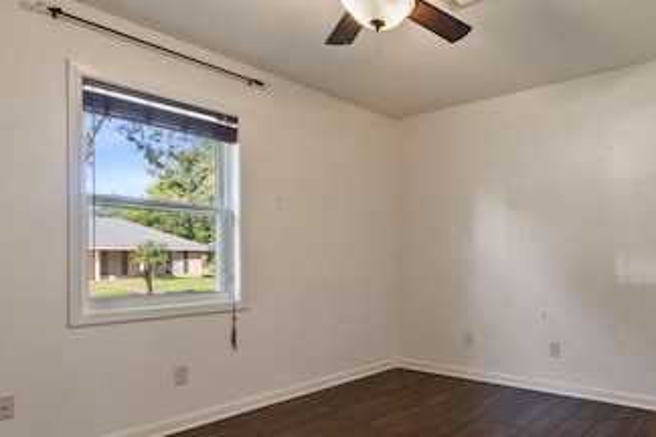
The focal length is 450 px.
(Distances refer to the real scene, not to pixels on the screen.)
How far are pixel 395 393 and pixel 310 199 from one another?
5.80ft

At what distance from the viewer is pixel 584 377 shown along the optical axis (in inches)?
119

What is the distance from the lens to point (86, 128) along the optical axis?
3.11m

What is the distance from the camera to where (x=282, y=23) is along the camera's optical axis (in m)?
3.02

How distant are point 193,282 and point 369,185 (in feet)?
5.97

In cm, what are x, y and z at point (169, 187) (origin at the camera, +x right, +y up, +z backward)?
(-94, 17, -342)

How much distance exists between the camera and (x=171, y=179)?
11.3 ft

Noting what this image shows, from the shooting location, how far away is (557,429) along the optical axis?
247cm

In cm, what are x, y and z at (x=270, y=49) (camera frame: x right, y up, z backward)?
(-29, 110, -342)

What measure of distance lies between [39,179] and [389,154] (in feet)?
9.18

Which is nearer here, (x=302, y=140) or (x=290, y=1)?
(x=290, y=1)

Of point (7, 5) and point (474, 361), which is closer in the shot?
point (7, 5)

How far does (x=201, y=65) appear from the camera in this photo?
3.52 meters

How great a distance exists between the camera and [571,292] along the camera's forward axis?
10.5ft

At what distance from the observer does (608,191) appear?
10.0ft

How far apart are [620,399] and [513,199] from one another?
1841mm

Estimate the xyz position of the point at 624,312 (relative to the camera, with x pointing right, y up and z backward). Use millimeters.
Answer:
(2195, -691, -2853)

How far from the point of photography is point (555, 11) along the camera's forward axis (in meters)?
2.47

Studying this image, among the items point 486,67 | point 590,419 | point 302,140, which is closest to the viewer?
point 590,419

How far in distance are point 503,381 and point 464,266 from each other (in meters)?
1.11

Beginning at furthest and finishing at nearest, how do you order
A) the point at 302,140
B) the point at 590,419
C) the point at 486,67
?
the point at 302,140 > the point at 486,67 > the point at 590,419

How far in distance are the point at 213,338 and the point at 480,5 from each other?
2746 mm

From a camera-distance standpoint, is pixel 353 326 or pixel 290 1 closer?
pixel 290 1
